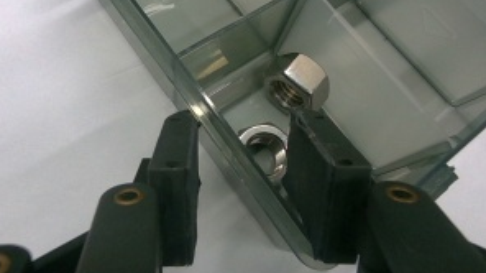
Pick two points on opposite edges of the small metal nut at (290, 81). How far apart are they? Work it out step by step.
Actual size ≈ 2.2 cm
Opposite edges: (265, 83), (327, 80)
Size in the image = √((327 - 265)² + (83 - 80)²) = 62 px
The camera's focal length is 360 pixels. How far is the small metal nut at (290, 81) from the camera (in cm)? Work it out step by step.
Distance from the camera = focal length · actual size / size in the image = 360 · 2.2 / 62 = 12.8 cm
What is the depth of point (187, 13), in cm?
14.8
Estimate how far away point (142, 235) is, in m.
0.057
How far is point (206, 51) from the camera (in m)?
0.104
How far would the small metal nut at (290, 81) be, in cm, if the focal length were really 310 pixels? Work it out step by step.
Distance from the camera = focal length · actual size / size in the image = 310 · 2.2 / 62 = 11.0 cm
